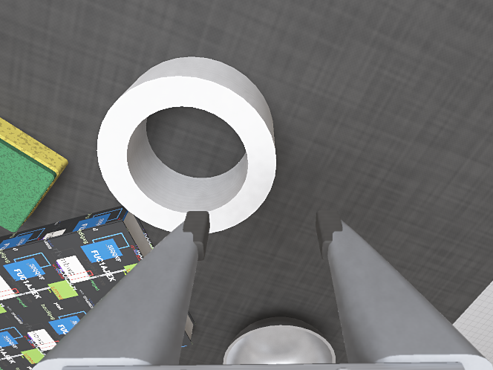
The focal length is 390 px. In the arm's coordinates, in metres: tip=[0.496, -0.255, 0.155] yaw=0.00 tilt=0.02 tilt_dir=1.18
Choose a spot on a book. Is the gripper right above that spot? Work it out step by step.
Book: at (63, 279)
Going straight down, the gripper lands at: (261, 127)
Offset right in the image: about -0.165 m
Offset up in the image: about -0.146 m
Image right, in the arm's axes = (cos(yaw), sin(yaw)) = (cos(0.00), sin(0.00)) = (1.000, 0.000)
Image up, in the arm's axes = (-sin(yaw), cos(yaw)) = (0.000, 1.000)
Move = offset right * image right + offset up * image up = -0.165 * (1.000, 0.000) + (-0.146) * (0.000, 1.000) = (-0.165, -0.146) m
Target = tip + move = (0.496, -0.255) + (-0.165, -0.146) = (0.331, -0.401) m
Distance to move = sqrt((-0.165)^2 + (-0.146)^2) = 0.220 m
Lined up (within 0.02 m)? 0.220 >= 0.02, so no
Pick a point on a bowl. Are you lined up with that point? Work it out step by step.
Bowl: at (279, 344)
Going straight down, the gripper lands at: (261, 127)
Offset right in the image: about 0.018 m
Offset up in the image: about -0.255 m
Image right, in the arm's axes = (cos(yaw), sin(yaw)) = (cos(0.00), sin(0.00)) = (1.000, 0.000)
Image up, in the arm's axes = (-sin(yaw), cos(yaw)) = (0.000, 1.000)
Move = offset right * image right + offset up * image up = 0.018 * (1.000, 0.000) + (-0.255) * (0.000, 1.000) = (0.018, -0.255) m
Target = tip + move = (0.496, -0.255) + (0.018, -0.255) = (0.514, -0.510) m
Distance to move = sqrt(0.018^2 + (-0.255)^2) = 0.256 m
Lined up (within 0.02 m)? 0.256 >= 0.02, so no
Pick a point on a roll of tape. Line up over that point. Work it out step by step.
Roll of tape: at (172, 189)
Going straight down, the gripper lands at: (261, 127)
Offset right in the image: about -0.065 m
Offset up in the image: about -0.058 m
Image right, in the arm's axes = (cos(yaw), sin(yaw)) = (cos(0.00), sin(0.00)) = (1.000, 0.000)
Image up, in the arm's axes = (-sin(yaw), cos(yaw)) = (0.000, 1.000)
Move = offset right * image right + offset up * image up = -0.065 * (1.000, 0.000) + (-0.058) * (0.000, 1.000) = (-0.065, -0.058) m
Target = tip + move = (0.496, -0.255) + (-0.065, -0.058) = (0.431, -0.313) m
Distance to move = sqrt((-0.065)^2 + (-0.058)^2) = 0.087 m
Lined up before moving (within 0.02 m)? 0.087 >= 0.02, so no
